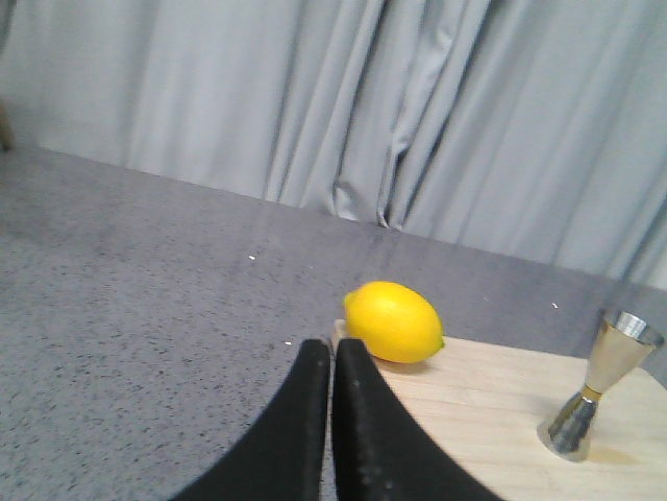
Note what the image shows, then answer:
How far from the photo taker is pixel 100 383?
1.134ft

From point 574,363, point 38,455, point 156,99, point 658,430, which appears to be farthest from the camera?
point 156,99

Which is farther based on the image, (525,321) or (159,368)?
(525,321)

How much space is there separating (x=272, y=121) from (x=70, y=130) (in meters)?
0.268

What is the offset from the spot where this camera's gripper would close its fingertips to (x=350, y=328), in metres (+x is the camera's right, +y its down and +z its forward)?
(0.014, 0.050, 0.315)

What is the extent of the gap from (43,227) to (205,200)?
22.7 cm

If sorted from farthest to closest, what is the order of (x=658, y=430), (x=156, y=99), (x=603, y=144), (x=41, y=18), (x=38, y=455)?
(x=603, y=144)
(x=156, y=99)
(x=41, y=18)
(x=658, y=430)
(x=38, y=455)

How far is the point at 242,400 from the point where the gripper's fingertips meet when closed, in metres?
0.278

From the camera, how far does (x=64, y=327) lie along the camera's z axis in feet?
1.262

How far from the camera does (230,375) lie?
39.1 cm

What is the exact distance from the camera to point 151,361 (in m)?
0.379

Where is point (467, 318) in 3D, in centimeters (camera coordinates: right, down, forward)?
(16.1, 10.8, 62.3)

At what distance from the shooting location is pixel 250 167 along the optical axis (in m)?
0.757

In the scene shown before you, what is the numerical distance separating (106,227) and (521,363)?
1.484 ft

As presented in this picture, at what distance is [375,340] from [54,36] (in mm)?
544

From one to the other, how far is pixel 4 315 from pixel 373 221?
1.789ft

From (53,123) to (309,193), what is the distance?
1.163 feet

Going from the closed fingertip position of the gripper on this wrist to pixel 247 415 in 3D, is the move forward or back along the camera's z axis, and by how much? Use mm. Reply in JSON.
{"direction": "forward", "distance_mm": 243}

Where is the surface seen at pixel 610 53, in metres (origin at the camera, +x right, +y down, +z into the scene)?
(0.409, -0.260, 0.768)

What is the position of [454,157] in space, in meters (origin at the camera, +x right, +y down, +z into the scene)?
(0.188, -0.112, 0.799)

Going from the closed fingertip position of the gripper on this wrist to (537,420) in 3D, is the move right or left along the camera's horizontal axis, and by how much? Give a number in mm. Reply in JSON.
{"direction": "right", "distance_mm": 173}

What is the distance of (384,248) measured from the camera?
2.443ft

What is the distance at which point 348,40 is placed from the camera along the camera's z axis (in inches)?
27.24

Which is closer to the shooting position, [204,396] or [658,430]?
[204,396]

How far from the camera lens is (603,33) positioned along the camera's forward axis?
0.766 m

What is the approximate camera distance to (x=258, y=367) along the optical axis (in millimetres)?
409

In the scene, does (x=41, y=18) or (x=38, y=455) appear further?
(x=41, y=18)
